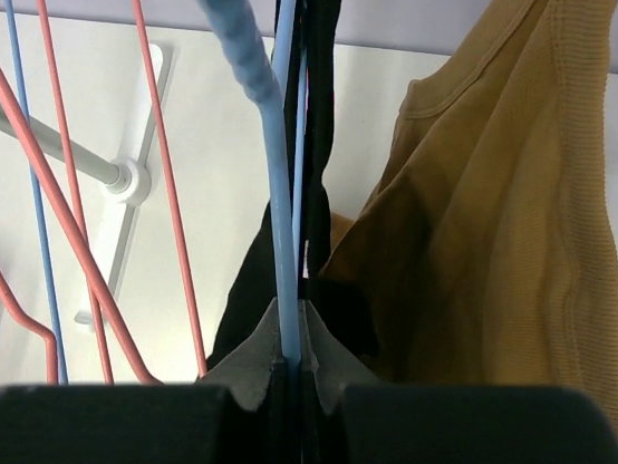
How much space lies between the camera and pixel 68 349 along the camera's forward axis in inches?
20.60

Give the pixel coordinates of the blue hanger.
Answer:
(288, 257)

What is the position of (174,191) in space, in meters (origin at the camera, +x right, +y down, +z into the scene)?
(-0.166, -0.050, 0.538)

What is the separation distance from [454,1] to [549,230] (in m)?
0.351

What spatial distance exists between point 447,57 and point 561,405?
0.560 metres

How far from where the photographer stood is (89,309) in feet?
1.670

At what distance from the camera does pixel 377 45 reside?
0.540 metres

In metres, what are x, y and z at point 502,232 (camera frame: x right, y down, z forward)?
(0.095, 0.000, 0.216)

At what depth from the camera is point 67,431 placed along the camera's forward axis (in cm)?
3.0

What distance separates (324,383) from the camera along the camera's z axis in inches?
3.00

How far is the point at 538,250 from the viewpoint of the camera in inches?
7.44

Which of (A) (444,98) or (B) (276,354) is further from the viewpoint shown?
(A) (444,98)

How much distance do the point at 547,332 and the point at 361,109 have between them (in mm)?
393

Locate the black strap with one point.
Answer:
[321,144]

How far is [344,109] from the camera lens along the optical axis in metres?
0.532

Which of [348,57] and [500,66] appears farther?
[348,57]

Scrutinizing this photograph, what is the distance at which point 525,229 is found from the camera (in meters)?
0.195

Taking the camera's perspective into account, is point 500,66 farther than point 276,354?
Yes

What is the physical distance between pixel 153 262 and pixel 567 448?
0.541m
